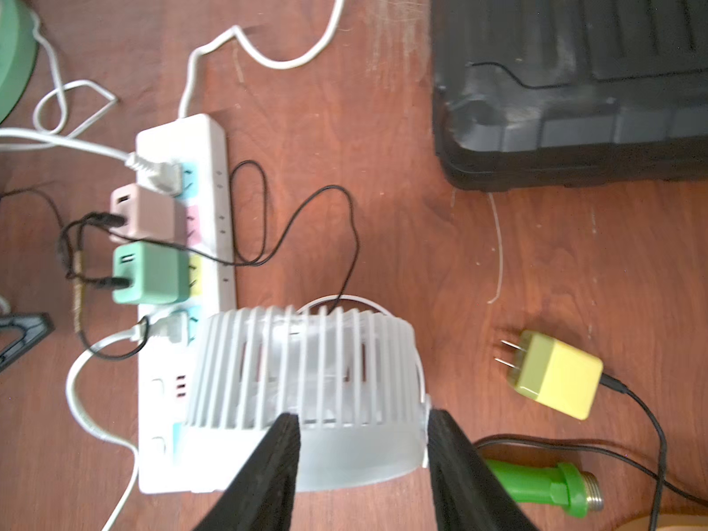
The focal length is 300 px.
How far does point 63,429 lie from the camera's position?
305 mm

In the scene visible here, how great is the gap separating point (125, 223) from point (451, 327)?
25.0cm

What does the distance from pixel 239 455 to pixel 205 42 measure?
380 millimetres

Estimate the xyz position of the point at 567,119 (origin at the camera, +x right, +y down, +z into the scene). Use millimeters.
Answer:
(122, -78, 162)

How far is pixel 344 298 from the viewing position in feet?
0.822

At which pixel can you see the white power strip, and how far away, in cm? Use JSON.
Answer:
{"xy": [219, 184], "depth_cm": 27.6}

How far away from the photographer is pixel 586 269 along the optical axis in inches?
8.36

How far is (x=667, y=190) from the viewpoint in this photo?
20.6 cm

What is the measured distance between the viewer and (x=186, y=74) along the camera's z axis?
0.331m

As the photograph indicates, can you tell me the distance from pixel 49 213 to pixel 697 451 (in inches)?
24.06

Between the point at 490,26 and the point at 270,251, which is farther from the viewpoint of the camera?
the point at 270,251

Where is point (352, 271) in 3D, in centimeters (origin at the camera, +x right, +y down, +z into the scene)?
(-0.1, 0.5, 25.6)

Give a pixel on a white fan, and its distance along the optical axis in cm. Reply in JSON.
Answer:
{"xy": [304, 367], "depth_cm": 13.4}

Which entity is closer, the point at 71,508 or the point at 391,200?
the point at 391,200

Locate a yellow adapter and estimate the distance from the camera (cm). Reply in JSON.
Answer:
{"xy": [554, 374], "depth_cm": 18.0}

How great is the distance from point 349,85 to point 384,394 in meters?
0.258

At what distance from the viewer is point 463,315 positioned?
229 mm

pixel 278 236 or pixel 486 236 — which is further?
pixel 278 236

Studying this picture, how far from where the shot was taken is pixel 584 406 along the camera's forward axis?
176 mm

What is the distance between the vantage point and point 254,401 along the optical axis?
133 millimetres
